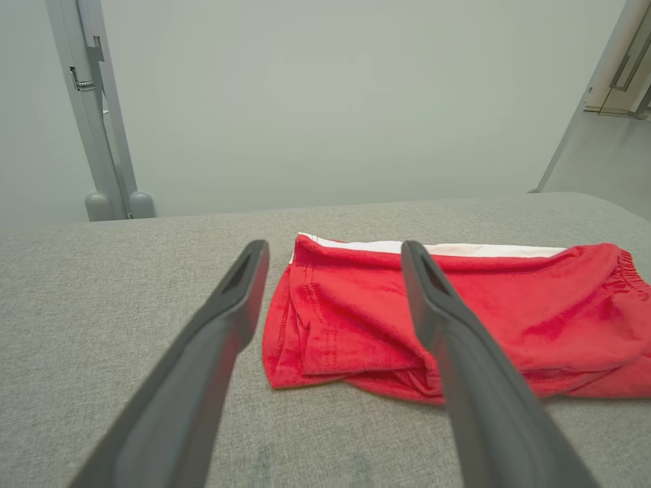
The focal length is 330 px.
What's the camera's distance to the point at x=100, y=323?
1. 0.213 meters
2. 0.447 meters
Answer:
1
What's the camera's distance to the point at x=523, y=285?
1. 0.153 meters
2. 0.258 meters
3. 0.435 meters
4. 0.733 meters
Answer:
2
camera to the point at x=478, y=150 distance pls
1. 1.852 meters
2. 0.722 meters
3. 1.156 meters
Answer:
2
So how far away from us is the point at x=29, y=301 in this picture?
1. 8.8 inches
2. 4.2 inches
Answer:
1
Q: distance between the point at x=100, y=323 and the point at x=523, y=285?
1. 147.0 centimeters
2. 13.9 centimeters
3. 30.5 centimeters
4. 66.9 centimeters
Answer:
3
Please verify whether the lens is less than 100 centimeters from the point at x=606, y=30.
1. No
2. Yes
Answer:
2
